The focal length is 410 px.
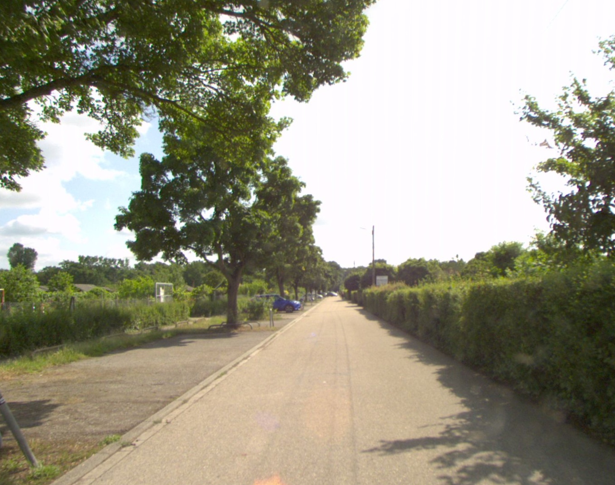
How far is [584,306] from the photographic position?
13.3ft

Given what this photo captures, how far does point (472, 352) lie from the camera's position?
7.59 metres

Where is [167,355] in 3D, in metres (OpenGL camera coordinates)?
(-3.89, -3.20, -11.58)

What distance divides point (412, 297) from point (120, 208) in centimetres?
1228

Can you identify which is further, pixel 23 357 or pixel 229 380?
pixel 23 357

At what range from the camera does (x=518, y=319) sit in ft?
18.5

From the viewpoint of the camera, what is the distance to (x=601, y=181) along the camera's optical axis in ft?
18.6

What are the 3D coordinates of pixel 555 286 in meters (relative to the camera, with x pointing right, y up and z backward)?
(2.96, -0.52, -4.68)

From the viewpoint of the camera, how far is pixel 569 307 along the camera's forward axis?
4.26 metres

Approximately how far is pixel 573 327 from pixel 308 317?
902 inches

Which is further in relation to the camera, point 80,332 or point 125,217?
point 125,217

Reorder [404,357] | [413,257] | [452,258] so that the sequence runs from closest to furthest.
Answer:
1. [404,357]
2. [452,258]
3. [413,257]

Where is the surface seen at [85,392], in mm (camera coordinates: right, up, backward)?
(-3910, -2672, -7335)

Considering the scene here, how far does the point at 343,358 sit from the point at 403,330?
22.5ft

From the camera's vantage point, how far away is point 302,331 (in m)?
17.5

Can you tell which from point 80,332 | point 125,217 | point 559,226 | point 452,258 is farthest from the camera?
point 452,258

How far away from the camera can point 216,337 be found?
15756 millimetres

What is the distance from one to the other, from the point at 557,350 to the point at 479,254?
3768 centimetres

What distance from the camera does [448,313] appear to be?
967cm

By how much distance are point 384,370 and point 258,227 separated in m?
8.34

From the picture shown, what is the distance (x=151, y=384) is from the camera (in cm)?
785

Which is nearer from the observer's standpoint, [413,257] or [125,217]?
[125,217]

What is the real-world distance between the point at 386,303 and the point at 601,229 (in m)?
17.0
